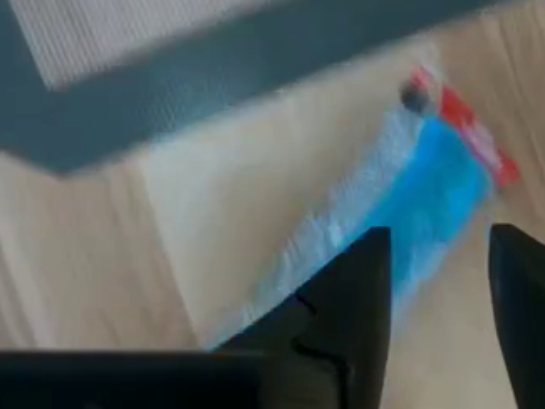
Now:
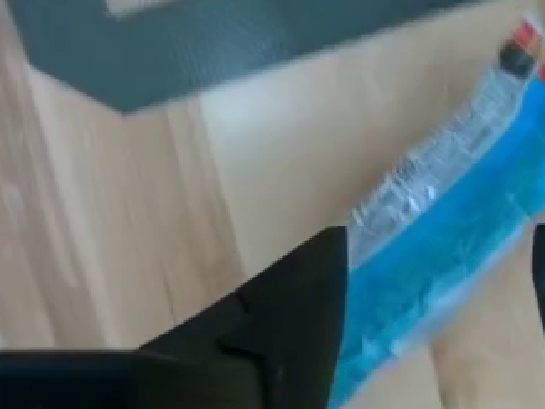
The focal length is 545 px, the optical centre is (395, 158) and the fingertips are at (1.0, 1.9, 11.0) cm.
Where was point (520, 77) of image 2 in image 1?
[417, 118]
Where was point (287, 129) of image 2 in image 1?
[219, 181]
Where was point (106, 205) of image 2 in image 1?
[50, 264]
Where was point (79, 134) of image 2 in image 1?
[21, 199]
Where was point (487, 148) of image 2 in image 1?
[395, 180]
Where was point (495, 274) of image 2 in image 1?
[419, 297]
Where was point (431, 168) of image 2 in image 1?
[348, 204]
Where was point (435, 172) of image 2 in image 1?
[352, 208]
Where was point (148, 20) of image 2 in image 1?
[85, 90]
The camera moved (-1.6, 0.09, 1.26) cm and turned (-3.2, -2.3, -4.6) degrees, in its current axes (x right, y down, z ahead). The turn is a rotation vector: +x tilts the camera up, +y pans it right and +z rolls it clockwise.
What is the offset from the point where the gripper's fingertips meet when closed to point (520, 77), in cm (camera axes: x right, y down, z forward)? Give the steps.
Same point in image 1: (417, 118)
Lens distortion: small
With the camera's turn undone = (417, 118) rotated by (3.2, 2.3, 4.6) degrees = (444, 90)
Disparity in x = 444 - 520 = -76 px
Pixels from centre = 444 - 395 = 49 px
Depth = (focal length * move right - pixels from centre * move ahead) / disparity = (545 * (-1.6) - 49 * 1.26) / (-76) = (-872 - 61.74) / (-76) = -933.74 / (-76) = 12.3 cm
Right of the camera = (x - centre x) * depth / focal length = (520 - 395) * 12.3 / 545 = 2.8 cm
Down from the camera = (y - centre y) * depth / focal length = (77 - 158) * 12.3 / 545 = -1.8 cm
Offset = (right, down, depth) - fingertips = (2.8, -1.8, 12.3) - (1.0, 1.9, 11.0) = (1.8, -3.7, 1.3) cm
Between the fingers? no
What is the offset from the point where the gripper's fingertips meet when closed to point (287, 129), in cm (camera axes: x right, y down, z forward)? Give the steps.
Same point in image 1: (219, 181)
Lens distortion: small
With the camera's turn undone = (219, 181) rotated by (3.2, 2.3, 4.6) degrees = (243, 137)
Disparity in x = 243 - 287 = -44 px
Pixels from centre = 243 - 395 = -152 px
Depth = (focal length * move right - pixels from centre * move ahead) / disparity = (545 * (-1.6) - (-152) * 1.26) / (-44) = (-872 - (-191.52)) / (-44) = -680.48 / (-44) = 15.5 cm
Right of the camera = (x - centre x) * depth / focal length = (287 - 395) * 15.5 / 545 = -3.1 cm
Down from the camera = (y - centre y) * depth / focal length = (129 - 158) * 15.5 / 545 = -0.8 cm
Offset = (right, down, depth) - fingertips = (-3.1, -0.8, 15.5) - (1.0, 1.9, 11.0) = (-4.1, -2.7, 4.5) cm
Between the fingers? no
